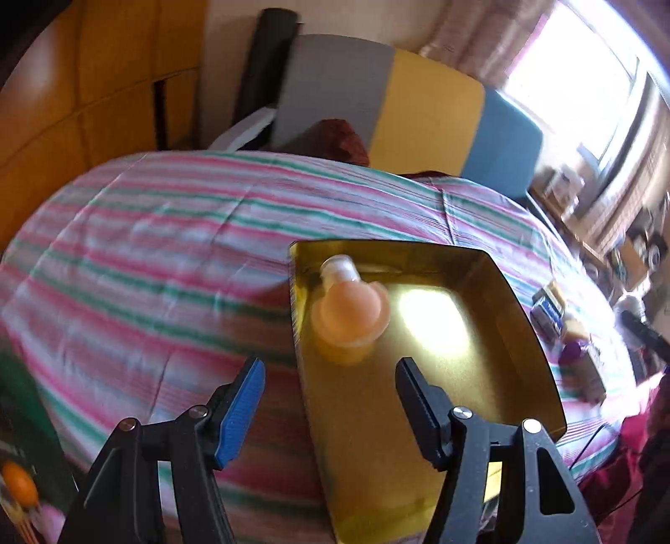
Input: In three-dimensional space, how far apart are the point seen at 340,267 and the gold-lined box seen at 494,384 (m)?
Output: 0.233 metres
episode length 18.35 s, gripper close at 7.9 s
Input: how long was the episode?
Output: 18.35 s
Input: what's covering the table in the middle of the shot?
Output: It's a striped tablecloth.
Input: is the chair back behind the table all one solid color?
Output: No, it has grey, yellow and blue sections.
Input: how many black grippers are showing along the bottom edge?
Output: Two grippers
